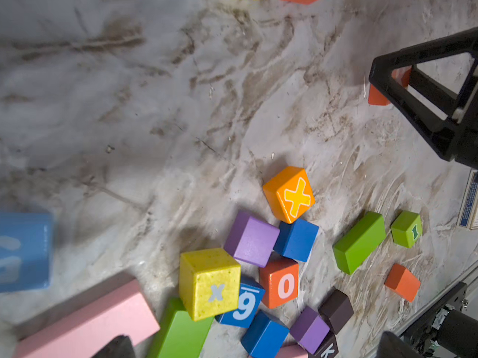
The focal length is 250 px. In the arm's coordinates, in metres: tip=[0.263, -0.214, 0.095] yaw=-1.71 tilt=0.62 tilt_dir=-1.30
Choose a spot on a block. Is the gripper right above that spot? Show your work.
Block: pixel (0, 244)
Going straight down, the gripper lands at: (202, 280)
Offset right in the image ≈ -0.080 m
Offset up in the image ≈ 0.033 m
Image right, in the arm's axes = (cos(yaw), sin(yaw)) = (cos(-1.71), sin(-1.71)) = (-0.139, -0.990)
Image up, in the arm's axes = (-sin(yaw), cos(yaw)) = (0.990, -0.139)
Move = offset right · image right + offset up · image up = -0.080 · (-0.139, -0.990) + 0.033 · (0.990, -0.139) = (0.044, 0.075) m
New position = tip + move = (0.263, -0.214) + (0.044, 0.075) = (0.307, -0.139) m
Distance to move = √(0.044² + 0.075²) = 0.087 m
Lined up (within 0.02 m)? 0.087 ≥ 0.02, so no
